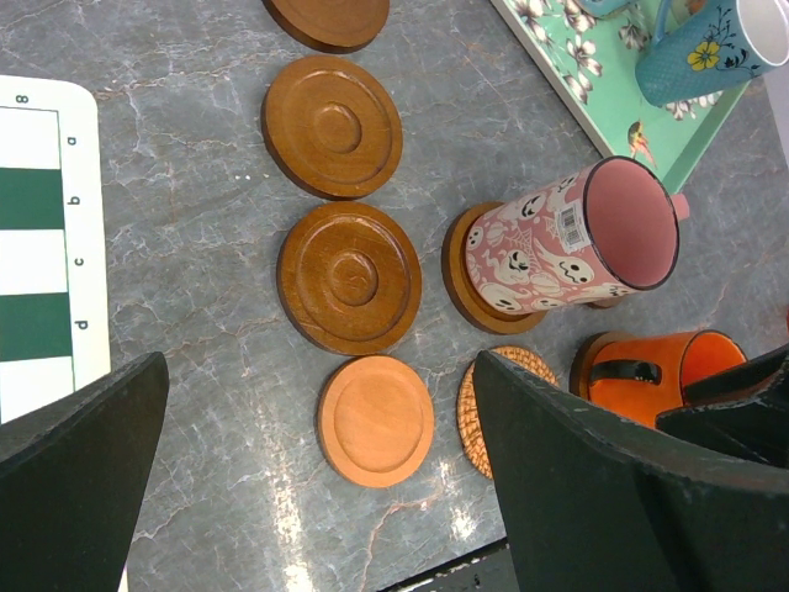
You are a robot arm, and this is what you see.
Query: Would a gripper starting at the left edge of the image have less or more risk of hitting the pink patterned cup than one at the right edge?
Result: less
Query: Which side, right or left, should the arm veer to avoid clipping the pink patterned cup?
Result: left
